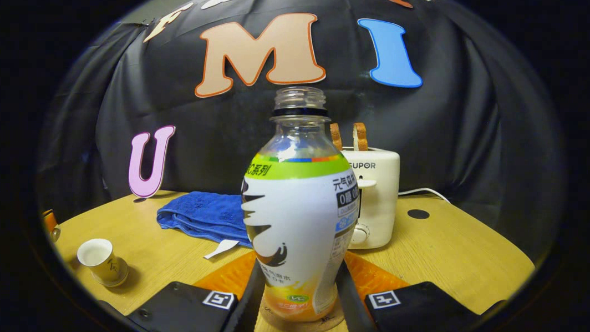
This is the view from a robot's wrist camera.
* **the surface at column 381, row 92 z distance from camera:** 445 millimeters
* **distance camera to the surface at column 426, row 95:** 409 millimeters
* **the surface at column 229, row 207 farther than the surface at column 248, row 224 by:** 299 millimeters
* **deeper object, the surface at column 235, row 65 vs the surface at column 411, row 293:** the surface at column 235, row 65
* **range to the surface at column 349, row 67:** 439 millimeters
